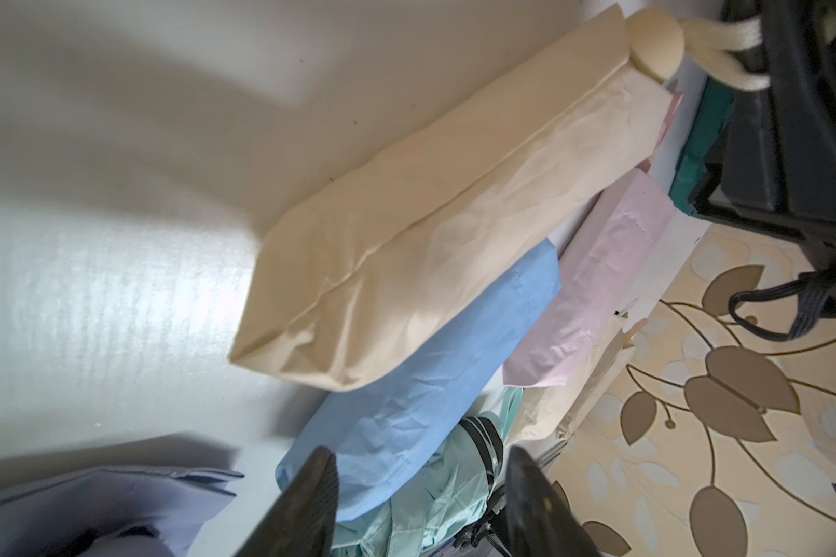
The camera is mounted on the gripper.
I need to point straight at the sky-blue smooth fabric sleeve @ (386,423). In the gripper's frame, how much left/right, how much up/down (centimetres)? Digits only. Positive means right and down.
-1.4, 3.2
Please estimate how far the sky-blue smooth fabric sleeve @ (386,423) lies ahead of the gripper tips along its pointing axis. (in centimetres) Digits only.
4.0
